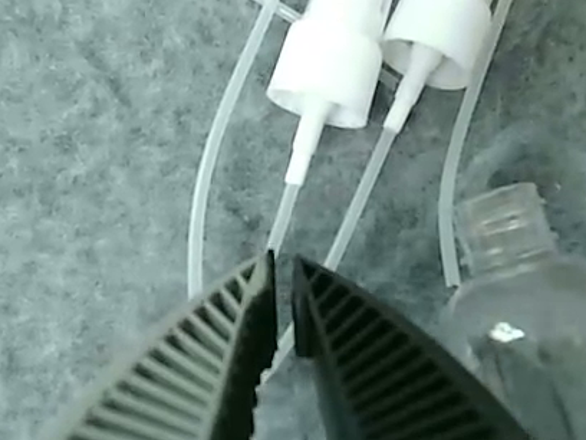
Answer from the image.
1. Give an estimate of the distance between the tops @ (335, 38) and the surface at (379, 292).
Just about 6.0cm.
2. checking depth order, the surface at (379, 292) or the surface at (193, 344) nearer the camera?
The surface at (193, 344) is nearer.
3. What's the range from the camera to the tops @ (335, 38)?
Around 14.3cm.
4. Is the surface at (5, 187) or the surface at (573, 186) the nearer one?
The surface at (573, 186) is nearer the lens.
